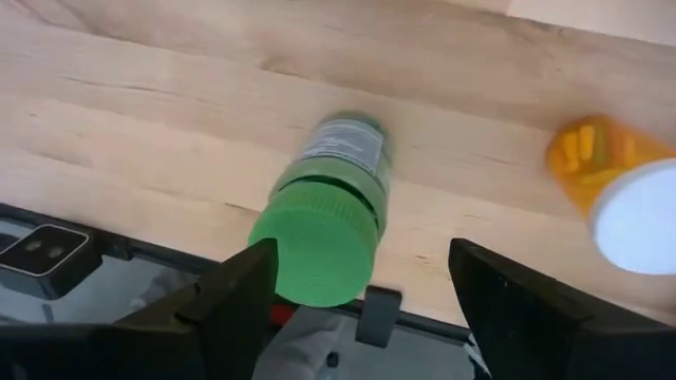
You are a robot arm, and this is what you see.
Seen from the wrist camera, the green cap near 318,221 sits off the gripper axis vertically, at 9 mm up.
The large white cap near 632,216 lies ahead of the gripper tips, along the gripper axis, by 11 mm.
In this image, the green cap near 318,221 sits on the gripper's left.
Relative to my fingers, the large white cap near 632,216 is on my right.
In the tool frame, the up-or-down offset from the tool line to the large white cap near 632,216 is 7 mm up.
